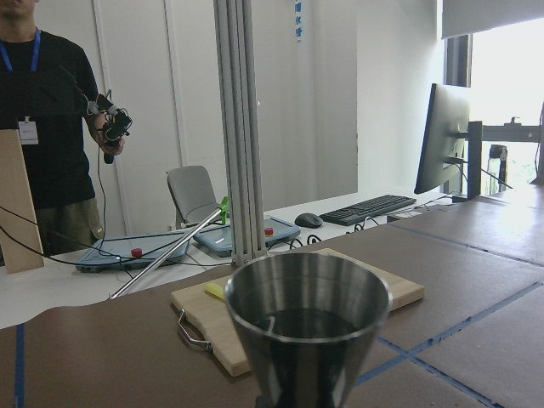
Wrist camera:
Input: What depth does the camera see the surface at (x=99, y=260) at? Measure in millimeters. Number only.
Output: 1087
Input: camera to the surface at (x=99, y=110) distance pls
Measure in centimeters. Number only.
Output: 119.8
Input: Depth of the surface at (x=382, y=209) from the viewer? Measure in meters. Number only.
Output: 1.471
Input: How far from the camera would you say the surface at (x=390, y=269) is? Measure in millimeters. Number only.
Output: 727
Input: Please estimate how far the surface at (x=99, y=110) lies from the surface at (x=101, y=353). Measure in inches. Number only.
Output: 34.9
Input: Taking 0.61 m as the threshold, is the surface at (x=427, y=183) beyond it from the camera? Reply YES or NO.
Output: YES
